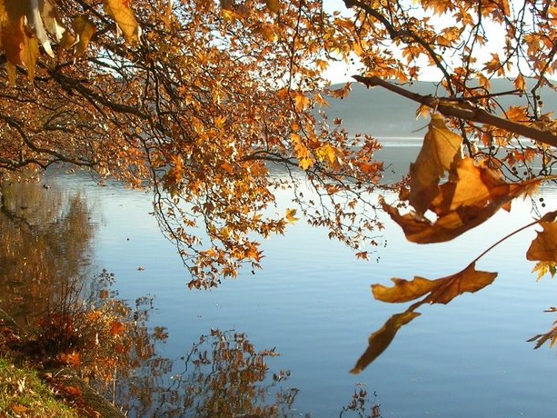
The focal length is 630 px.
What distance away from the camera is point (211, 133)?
7.60 meters

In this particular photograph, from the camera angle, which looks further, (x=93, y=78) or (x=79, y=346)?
(x=93, y=78)

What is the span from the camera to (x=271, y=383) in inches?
437

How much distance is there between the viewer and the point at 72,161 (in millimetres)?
12005

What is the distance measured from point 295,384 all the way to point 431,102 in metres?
10.7

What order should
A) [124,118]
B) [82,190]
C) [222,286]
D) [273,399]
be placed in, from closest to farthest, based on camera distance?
[273,399]
[124,118]
[222,286]
[82,190]

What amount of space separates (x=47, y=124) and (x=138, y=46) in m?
6.92

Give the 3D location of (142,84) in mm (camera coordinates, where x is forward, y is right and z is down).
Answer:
(11754, -2555, -2322)

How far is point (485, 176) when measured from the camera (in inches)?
34.4

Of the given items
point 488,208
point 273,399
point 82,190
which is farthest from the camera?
point 82,190

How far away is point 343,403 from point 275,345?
8.39ft

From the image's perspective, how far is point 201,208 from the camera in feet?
25.8

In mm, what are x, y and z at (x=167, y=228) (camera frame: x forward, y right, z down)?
(8143, -1457, 256)

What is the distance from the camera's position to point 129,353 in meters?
11.3

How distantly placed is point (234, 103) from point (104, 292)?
8583mm

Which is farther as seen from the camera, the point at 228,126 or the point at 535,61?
the point at 228,126

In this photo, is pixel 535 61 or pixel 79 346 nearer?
pixel 535 61

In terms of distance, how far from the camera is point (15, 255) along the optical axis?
18455 mm

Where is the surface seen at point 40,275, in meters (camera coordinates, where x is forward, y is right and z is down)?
(16.04, -6.31, 1.76)

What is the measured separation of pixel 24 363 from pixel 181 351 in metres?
5.65

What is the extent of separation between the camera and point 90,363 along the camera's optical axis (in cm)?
959

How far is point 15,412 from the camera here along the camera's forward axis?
4949 millimetres

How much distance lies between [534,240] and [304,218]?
28086 millimetres
